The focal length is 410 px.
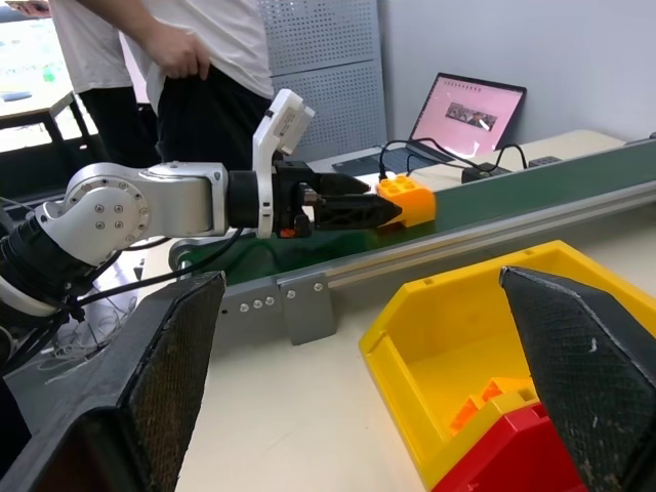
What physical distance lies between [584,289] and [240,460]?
0.275 metres

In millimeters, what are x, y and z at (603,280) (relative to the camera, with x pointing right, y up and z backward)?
(196, -25, -282)

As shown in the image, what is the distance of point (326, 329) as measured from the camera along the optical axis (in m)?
0.370

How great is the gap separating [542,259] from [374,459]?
198 mm

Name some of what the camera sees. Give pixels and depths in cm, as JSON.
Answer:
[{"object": "person", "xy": [164, 60], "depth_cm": 81.9}]

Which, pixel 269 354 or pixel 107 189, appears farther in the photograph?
pixel 269 354

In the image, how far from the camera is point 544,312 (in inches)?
3.30

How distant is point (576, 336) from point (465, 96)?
3.742ft

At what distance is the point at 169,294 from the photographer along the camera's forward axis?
3.15 inches

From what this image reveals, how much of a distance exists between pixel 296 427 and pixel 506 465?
15.1 cm

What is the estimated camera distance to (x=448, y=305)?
31.1cm

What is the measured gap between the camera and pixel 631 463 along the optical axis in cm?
6.2

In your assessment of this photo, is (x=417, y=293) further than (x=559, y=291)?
Yes

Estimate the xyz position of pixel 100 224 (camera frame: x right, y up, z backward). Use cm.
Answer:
(-16.5, 1.5, -29.7)

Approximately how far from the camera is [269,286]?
0.340 m

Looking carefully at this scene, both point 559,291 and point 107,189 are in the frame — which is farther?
point 107,189

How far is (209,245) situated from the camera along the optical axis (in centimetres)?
41.1

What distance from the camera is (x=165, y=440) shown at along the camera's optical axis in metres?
0.066
